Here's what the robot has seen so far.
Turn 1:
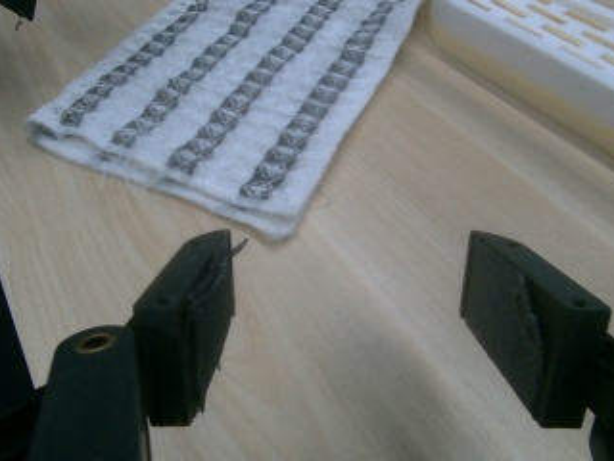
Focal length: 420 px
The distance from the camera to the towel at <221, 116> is 197 mm.
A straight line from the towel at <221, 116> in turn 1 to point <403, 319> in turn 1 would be 124 mm long.
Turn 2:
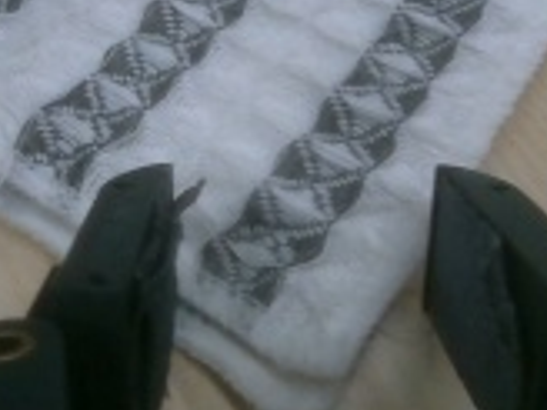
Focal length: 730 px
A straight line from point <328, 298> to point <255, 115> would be 34 mm long.
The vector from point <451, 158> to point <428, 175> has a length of 5 mm.
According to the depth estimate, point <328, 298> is 111 mm from the camera.
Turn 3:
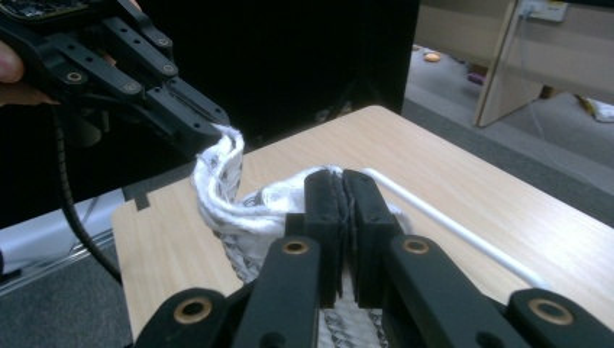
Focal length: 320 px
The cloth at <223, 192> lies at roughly 133 mm from the camera.
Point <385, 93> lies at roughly 1598 mm from the camera.
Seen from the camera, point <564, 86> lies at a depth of 1385 mm.
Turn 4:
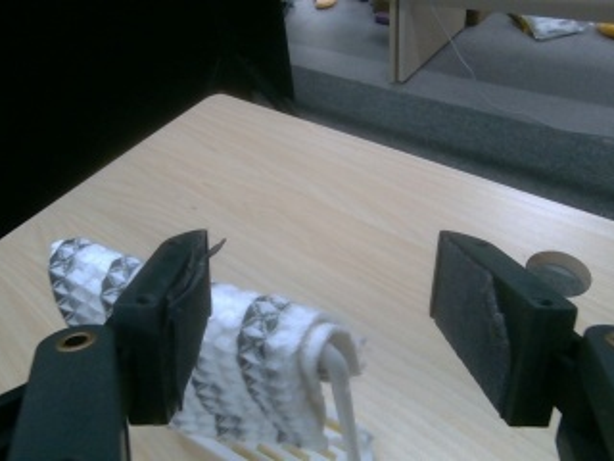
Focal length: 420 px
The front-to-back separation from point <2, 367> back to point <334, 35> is 1803 mm.
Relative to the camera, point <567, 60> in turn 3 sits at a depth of 1335 mm.
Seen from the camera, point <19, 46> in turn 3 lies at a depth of 137 mm.
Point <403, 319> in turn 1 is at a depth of 141 mm.
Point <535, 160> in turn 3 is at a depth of 1535 mm.
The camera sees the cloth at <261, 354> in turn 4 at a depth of 150 mm.
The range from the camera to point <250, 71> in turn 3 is 1225 mm.
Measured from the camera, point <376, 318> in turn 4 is 366 mm away.
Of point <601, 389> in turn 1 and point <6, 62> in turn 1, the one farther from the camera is point <6, 62> in turn 1.
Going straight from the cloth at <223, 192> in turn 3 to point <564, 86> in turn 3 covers 1763 mm.
